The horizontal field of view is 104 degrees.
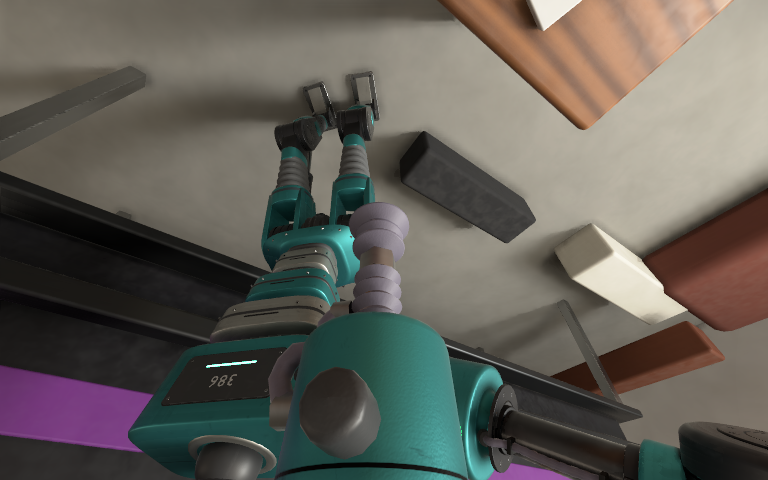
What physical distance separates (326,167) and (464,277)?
1190 mm

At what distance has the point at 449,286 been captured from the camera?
2131 millimetres

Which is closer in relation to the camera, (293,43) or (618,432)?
(293,43)

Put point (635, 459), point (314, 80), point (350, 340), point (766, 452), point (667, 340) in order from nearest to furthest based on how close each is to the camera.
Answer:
point (350, 340)
point (766, 452)
point (635, 459)
point (314, 80)
point (667, 340)

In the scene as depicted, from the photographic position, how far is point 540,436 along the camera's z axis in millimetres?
241

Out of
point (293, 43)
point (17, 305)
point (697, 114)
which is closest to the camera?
point (17, 305)

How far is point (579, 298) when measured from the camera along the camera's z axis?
2.222 meters

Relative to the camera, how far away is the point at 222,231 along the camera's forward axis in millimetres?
1786

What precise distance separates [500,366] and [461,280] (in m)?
0.869

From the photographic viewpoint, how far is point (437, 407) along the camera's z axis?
60mm

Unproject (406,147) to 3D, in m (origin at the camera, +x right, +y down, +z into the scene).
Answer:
(0.107, -0.440, 1.423)

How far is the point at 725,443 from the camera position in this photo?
0.162 meters

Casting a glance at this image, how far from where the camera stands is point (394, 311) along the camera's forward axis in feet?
0.304

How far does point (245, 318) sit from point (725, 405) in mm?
3351

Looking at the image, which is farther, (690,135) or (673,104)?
(690,135)

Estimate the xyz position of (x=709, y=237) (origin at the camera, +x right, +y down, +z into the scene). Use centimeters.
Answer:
(178.4, -1.4, 164.2)

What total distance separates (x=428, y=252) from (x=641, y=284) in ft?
4.005

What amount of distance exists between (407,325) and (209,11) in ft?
4.773

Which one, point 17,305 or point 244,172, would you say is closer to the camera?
point 17,305

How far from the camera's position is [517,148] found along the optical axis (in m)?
1.425

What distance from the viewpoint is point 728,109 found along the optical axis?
130.0cm

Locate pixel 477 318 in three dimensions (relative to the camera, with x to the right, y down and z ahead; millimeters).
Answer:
(751, 631, 2406)

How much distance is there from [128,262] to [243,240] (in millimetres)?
1086
